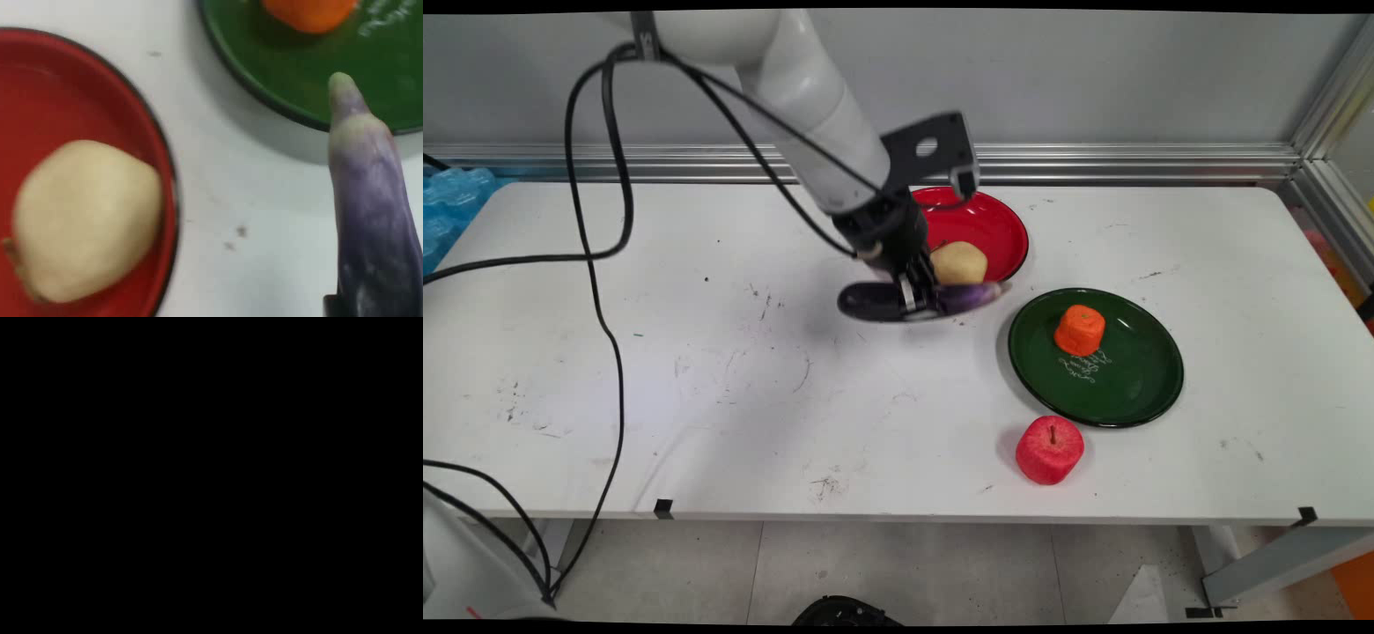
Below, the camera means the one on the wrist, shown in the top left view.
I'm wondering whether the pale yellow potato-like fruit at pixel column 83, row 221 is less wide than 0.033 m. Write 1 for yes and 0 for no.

0

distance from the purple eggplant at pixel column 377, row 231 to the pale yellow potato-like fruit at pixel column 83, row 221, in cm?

Approximately 17.9 cm.

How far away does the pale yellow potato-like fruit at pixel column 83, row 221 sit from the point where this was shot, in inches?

Maybe 11.2 in.

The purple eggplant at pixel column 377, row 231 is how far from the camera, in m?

Around 0.160 m.

